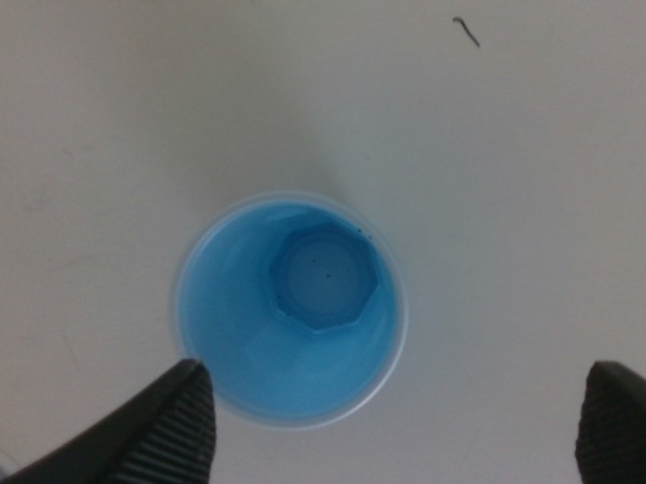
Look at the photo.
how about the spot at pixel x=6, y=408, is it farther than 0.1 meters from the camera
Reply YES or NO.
YES
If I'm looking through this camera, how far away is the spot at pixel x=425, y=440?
about 0.269 meters
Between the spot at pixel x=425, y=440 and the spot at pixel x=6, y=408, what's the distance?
about 0.195 meters
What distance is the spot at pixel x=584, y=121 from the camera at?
about 0.250 meters
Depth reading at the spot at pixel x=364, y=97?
about 0.262 meters
